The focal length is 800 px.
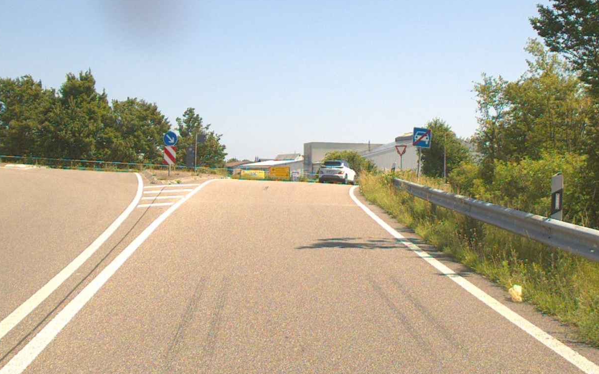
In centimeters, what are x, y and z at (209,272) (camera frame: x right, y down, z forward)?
(-110, 99, 975)

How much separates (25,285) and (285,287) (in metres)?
2.84

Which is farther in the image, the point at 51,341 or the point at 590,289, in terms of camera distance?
the point at 590,289

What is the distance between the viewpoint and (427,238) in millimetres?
13696

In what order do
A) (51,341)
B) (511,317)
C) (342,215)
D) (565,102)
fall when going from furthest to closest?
(565,102) → (342,215) → (511,317) → (51,341)

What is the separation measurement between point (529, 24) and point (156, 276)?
13036mm

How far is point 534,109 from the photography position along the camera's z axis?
30.1m

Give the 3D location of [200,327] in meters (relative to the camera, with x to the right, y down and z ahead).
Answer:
(-0.85, 1.14, 6.90)

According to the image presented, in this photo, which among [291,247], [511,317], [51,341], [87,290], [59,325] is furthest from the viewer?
[291,247]

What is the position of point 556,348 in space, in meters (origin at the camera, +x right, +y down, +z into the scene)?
(1.96, 1.17, 6.20)

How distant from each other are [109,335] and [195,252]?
16.2 ft

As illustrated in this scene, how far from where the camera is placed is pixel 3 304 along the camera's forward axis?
25.2ft

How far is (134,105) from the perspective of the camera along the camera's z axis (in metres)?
75.8

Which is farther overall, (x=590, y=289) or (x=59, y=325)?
(x=590, y=289)

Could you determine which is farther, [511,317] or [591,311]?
[511,317]

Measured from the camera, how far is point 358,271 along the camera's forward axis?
10.1 meters

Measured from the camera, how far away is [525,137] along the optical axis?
99.8 feet

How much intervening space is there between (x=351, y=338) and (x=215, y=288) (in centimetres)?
258

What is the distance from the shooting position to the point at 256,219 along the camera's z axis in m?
16.7

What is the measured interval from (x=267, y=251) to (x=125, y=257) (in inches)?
81.4

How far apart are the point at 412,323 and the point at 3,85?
73.3 metres

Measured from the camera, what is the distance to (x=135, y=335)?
657cm

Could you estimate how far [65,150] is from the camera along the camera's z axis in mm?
71590
